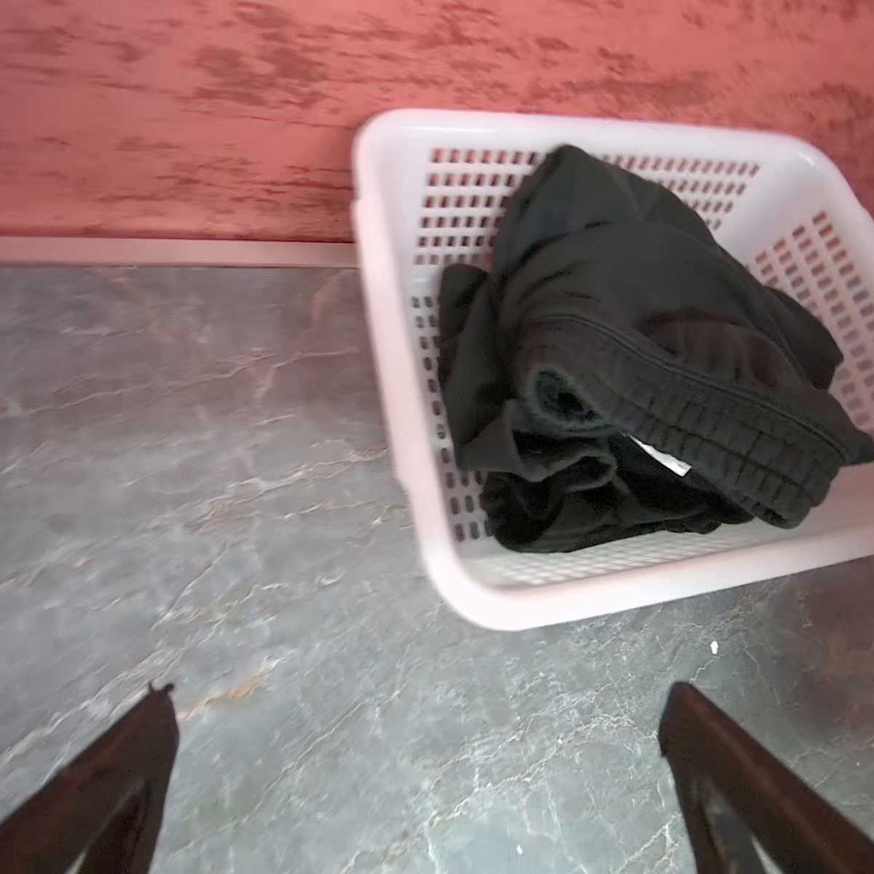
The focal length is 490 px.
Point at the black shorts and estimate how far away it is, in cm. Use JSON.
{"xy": [634, 341], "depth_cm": 26.6}
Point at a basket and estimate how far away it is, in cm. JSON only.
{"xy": [384, 363], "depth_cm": 22.5}
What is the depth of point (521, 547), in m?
0.287
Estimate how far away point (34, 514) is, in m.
0.266
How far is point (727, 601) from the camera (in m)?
0.338
